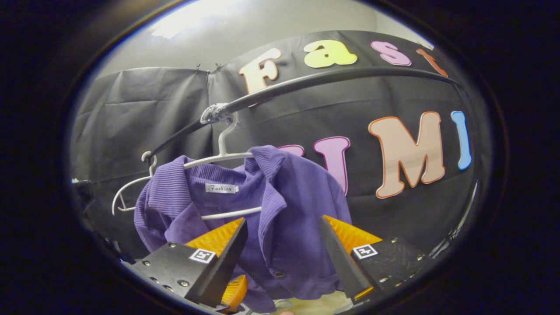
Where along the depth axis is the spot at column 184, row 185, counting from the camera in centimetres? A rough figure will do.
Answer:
15 cm
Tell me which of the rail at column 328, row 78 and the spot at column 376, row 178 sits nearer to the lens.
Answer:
the rail at column 328, row 78
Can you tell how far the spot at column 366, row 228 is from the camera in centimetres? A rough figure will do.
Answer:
41 cm
